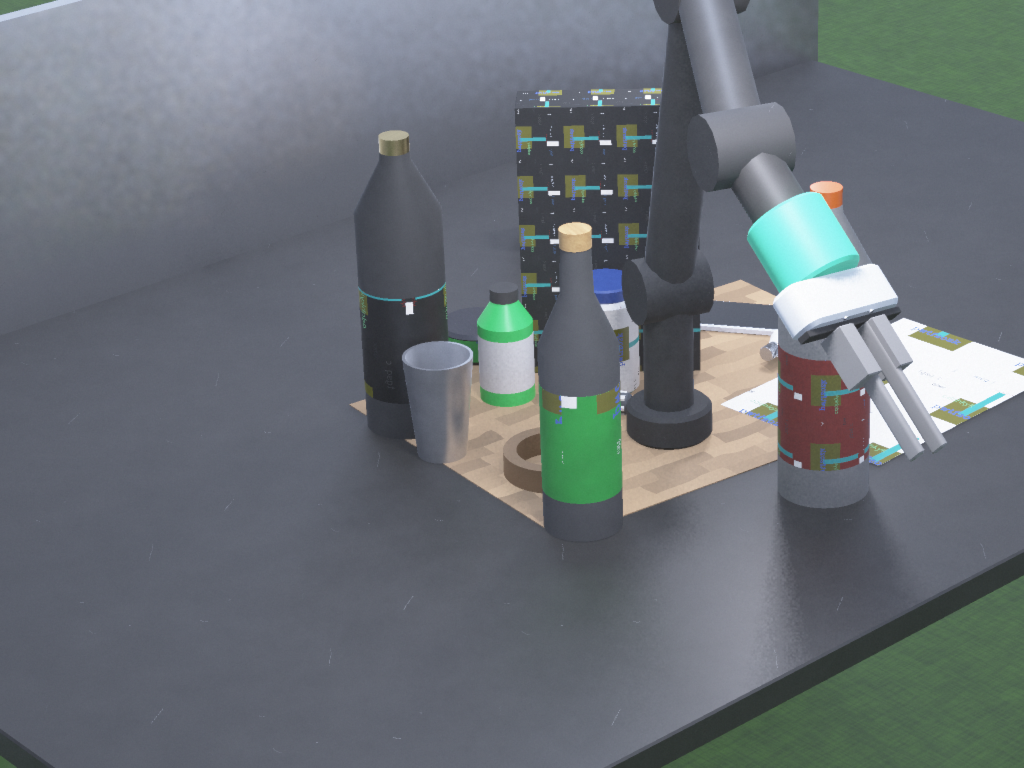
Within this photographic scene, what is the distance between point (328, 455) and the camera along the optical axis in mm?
2825

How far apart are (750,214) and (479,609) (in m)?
0.450

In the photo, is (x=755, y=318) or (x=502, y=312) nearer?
(x=502, y=312)

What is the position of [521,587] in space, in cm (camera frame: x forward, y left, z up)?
(256.2, -0.9, -18.6)

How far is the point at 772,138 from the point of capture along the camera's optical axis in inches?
92.54

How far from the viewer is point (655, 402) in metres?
2.804

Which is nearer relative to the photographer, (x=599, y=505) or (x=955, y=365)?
(x=599, y=505)

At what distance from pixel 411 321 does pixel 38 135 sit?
0.552m

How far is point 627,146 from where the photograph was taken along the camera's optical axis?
113.05 inches

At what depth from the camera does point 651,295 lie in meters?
2.734

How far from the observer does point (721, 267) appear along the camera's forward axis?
127.28 inches

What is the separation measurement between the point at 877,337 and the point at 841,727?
178.3cm

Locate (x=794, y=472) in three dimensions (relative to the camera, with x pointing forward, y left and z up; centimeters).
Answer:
(268.0, -27.0, -8.4)

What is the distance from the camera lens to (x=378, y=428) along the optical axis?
112.49 inches

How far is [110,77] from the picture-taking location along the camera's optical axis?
3.125 metres

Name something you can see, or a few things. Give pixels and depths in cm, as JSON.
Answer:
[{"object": "bottle", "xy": [506, 349], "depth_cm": 288.3}]

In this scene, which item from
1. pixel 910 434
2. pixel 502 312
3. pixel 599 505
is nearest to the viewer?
pixel 910 434

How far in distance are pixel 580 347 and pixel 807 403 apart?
0.237m
